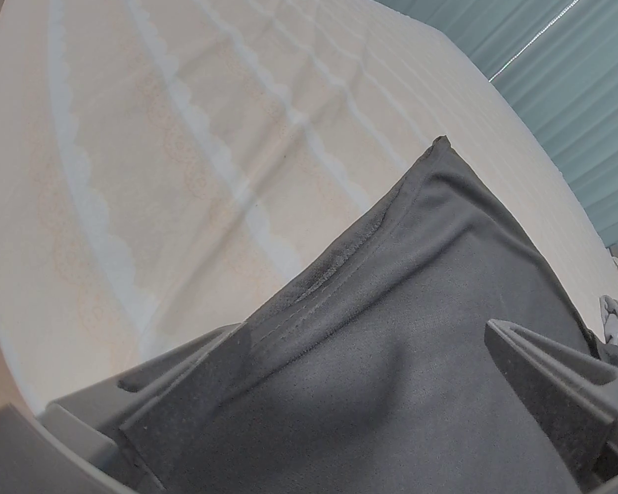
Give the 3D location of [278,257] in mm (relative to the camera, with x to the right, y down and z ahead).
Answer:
(-17, 6, 147)

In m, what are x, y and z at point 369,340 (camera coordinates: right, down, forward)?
(0.033, 0.056, 0.145)

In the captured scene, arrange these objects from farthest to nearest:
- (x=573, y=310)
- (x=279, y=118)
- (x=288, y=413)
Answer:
(x=573, y=310), (x=279, y=118), (x=288, y=413)

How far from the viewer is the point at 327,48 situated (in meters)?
0.26

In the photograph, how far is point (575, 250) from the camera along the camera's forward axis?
1.322 feet

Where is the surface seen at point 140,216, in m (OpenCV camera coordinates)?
(-0.087, -0.012, 0.123)

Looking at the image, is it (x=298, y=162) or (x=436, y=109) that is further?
(x=436, y=109)

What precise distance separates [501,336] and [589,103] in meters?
1.65

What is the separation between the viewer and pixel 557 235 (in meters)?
0.37

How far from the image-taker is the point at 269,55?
0.674ft

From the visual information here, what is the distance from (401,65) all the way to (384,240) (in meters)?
0.35

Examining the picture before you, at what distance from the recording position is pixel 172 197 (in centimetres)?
13.3

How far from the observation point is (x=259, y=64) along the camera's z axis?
195 millimetres

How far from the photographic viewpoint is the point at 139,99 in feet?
0.46

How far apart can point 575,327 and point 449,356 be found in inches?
12.37

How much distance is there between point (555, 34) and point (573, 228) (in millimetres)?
1146

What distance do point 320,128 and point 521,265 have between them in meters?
0.28

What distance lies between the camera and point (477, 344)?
0.563 ft

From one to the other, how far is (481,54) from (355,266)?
64.03 inches

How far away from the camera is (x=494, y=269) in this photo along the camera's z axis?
0.21 metres

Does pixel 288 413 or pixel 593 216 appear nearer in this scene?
pixel 288 413

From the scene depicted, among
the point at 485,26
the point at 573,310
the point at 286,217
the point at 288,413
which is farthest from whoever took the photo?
the point at 485,26

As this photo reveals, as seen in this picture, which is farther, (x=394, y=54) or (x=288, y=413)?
(x=394, y=54)
